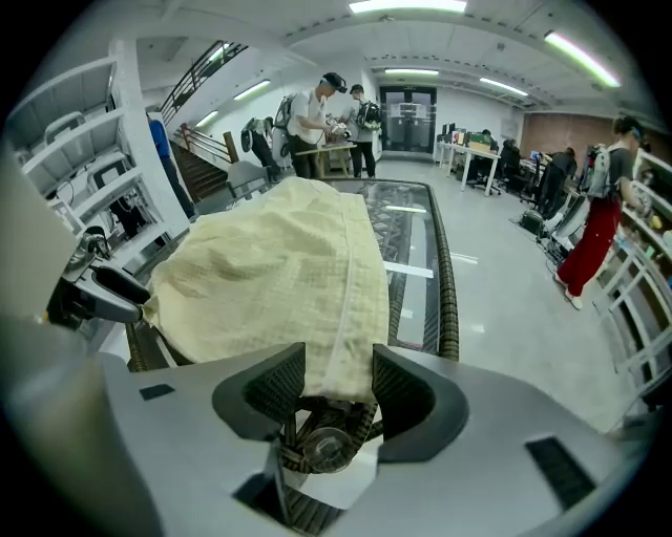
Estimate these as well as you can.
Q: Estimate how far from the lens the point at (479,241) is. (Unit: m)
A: 1.24 m
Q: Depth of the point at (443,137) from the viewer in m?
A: 3.12 m
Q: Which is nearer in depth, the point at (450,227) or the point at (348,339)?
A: the point at (348,339)
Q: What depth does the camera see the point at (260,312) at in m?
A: 0.14 m
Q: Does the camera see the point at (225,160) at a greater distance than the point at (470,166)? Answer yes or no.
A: yes
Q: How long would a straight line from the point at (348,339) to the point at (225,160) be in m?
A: 5.20 m
